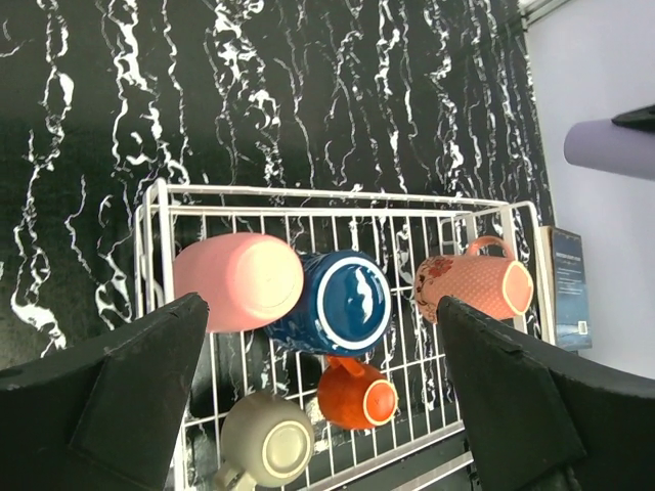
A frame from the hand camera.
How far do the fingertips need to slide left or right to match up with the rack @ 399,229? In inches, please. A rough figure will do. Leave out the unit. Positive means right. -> 4
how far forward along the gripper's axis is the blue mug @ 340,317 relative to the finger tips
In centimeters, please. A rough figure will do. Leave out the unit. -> 7
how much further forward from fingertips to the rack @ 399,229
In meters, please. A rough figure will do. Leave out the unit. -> 0.27
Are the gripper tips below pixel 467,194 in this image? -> Yes.
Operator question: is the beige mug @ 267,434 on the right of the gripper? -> No.
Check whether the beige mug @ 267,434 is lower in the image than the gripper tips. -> Yes.
